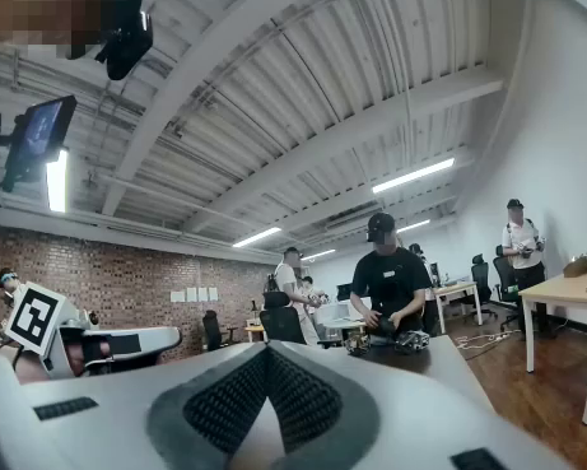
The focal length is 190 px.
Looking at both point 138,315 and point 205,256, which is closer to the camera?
point 138,315

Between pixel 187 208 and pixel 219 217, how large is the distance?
68.6 cm

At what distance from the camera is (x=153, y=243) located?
3.072 m

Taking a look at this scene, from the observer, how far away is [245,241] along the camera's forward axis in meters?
3.660

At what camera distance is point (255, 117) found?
1.871 metres

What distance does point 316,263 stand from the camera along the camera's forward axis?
6002mm

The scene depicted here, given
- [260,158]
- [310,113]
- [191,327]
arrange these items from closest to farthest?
[310,113] < [260,158] < [191,327]

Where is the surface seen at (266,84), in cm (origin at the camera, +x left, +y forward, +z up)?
(20.7, 154.7, 141.0)

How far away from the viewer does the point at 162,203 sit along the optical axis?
285.2cm

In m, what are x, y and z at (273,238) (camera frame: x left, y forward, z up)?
(0.522, 4.928, -0.095)

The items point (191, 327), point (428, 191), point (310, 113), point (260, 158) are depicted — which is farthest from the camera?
point (428, 191)

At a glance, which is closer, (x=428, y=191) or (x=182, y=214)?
(x=182, y=214)

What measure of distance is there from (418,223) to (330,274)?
111.94 inches

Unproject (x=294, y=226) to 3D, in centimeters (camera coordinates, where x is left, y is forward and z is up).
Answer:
(-3.0, 419.3, 19.6)

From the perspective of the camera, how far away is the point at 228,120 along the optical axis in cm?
181.7

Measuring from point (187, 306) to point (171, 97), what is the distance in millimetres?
3626

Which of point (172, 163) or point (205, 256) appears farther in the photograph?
point (205, 256)

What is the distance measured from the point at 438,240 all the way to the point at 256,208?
4.565m

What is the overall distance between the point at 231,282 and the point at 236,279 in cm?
18.8

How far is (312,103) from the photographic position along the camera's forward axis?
1847mm

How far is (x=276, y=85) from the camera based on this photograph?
5.199ft

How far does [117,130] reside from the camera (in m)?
1.406

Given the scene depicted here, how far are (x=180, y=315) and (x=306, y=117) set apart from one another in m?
3.931
